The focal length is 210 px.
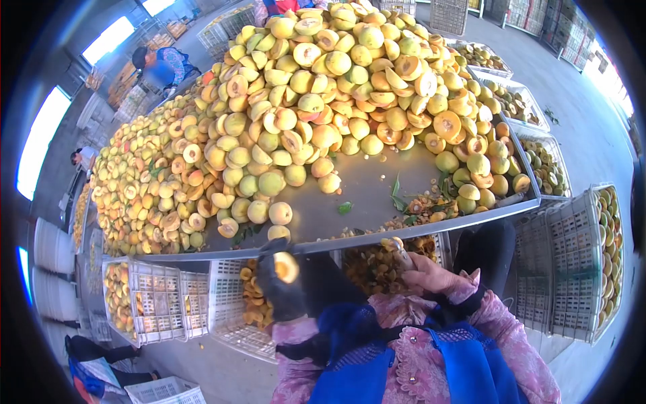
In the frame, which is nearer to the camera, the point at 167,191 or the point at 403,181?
the point at 403,181

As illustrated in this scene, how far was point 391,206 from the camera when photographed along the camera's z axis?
0.488 meters

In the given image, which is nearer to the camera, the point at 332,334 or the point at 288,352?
the point at 288,352

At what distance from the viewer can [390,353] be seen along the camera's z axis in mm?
222

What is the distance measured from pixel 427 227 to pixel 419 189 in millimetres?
115

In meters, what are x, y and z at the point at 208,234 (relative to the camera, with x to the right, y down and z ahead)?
(-0.418, 0.093, 0.604)

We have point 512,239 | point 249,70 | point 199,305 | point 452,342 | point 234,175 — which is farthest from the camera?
point 199,305

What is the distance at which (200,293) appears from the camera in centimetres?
80.3

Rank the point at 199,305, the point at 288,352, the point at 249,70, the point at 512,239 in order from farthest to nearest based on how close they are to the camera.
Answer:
1. the point at 199,305
2. the point at 249,70
3. the point at 512,239
4. the point at 288,352

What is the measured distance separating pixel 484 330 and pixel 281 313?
14.98 inches

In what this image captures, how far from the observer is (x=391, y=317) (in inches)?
13.70

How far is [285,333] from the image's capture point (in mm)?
311

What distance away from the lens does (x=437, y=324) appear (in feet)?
0.942

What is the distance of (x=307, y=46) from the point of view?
378 mm

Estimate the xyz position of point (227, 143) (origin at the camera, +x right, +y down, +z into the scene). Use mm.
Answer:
(-285, -175, 492)

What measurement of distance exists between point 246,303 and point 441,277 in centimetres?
88.4

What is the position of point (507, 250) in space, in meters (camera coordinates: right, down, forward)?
(0.407, 0.101, 0.345)

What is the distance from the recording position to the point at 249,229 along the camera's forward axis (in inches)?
21.69

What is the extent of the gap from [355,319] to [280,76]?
0.582 m

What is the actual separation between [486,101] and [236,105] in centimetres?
74.3

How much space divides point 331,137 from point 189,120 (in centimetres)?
52.9

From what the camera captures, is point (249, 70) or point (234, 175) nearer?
point (249, 70)

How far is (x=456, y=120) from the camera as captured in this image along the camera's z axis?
40.1cm
